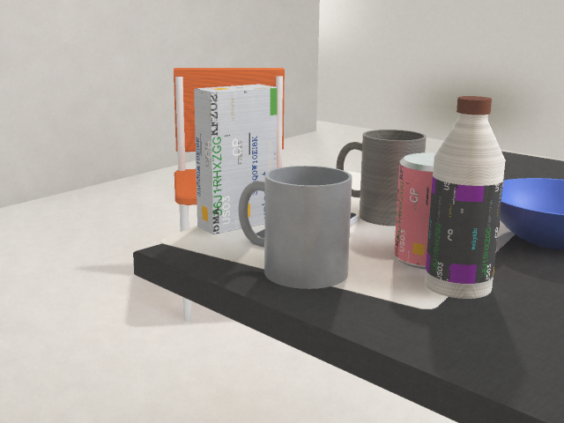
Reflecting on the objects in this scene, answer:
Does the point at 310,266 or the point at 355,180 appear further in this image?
the point at 355,180

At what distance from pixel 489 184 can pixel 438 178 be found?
1.81 inches

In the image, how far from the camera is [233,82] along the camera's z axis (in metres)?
2.666

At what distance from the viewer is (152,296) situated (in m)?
2.699

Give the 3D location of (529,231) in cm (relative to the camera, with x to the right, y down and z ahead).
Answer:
(27.3, 2.2, 77.5)

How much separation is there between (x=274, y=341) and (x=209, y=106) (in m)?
1.659

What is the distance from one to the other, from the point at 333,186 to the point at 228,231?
0.225 meters

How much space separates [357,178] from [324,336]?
54.5cm

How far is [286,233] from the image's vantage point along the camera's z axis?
0.667 meters

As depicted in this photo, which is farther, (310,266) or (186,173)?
(186,173)

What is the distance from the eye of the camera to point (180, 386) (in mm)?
2071

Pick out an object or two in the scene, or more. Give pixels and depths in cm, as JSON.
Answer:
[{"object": "mug", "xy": [303, 225], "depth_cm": 65.9}, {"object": "box", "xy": [233, 152], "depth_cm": 81.9}, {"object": "bottle", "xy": [465, 205], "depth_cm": 63.4}]

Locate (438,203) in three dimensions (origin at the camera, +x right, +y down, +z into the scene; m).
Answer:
(0.145, -0.008, 0.651)

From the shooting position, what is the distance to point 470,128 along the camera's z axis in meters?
0.630

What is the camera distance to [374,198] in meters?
0.870

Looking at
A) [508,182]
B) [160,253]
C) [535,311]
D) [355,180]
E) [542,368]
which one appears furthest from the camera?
[355,180]

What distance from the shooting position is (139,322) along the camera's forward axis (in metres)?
2.483

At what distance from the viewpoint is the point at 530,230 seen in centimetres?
77.3
